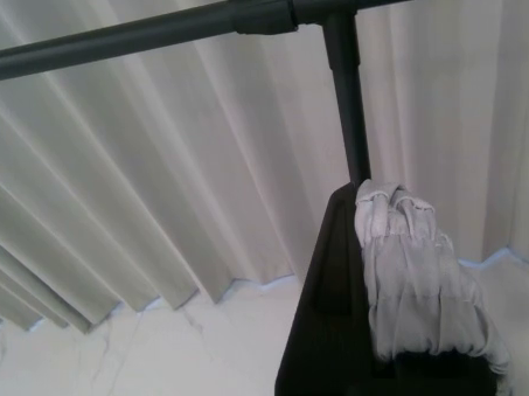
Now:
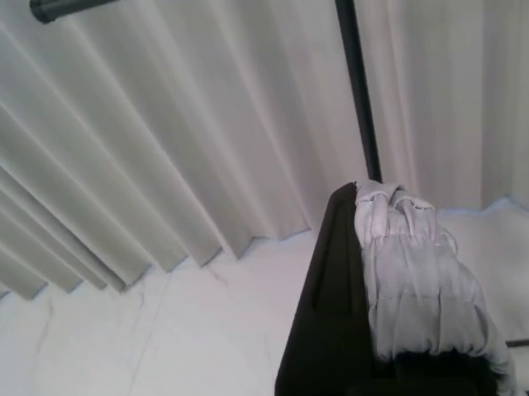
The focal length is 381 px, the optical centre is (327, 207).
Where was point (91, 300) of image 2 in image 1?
[51, 339]
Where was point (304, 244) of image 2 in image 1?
[288, 288]
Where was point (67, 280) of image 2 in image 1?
[25, 318]
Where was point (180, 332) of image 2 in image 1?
[146, 386]
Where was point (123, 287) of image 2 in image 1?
[87, 327]
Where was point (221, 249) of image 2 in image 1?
[197, 291]
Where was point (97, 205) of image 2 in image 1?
[59, 242]
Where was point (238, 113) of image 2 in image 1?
[220, 153]
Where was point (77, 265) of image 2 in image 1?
[36, 304]
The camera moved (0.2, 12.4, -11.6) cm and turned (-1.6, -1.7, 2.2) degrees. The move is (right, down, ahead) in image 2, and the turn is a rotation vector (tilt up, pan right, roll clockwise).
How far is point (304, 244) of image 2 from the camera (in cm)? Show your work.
In image 1: (288, 288)
Lens distortion: small
With the camera's turn undone = (288, 288) rotated by (1.6, 1.7, -2.2) degrees = (302, 278)
Disparity in y = 278 - 244 = 34 px
Pixels from centre = 278 - 207 = 71 px
Depth = (focal length · move down - pixels from centre · move ahead) / disparity = (381 · 12.4 - 71 · (-11.6)) / 34 = (4724.4 - (-823.6)) / 34 = 5548 / 34 = 163.2 cm
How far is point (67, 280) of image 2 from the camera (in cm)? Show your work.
In image 1: (25, 318)
Lens distortion: small
With the camera's turn undone = (25, 318) rotated by (1.6, 1.7, -2.2) degrees = (49, 315)
Disparity in y = 315 - 280 = 35 px
Pixels from centre = 315 - 207 = 108 px
Depth = (focal length · move down - pixels from centre · move ahead) / disparity = (381 · 12.4 - 108 · (-11.6)) / 35 = (4724.4 - (-1252.8)) / 35 = 5977.2 / 35 = 170.8 cm
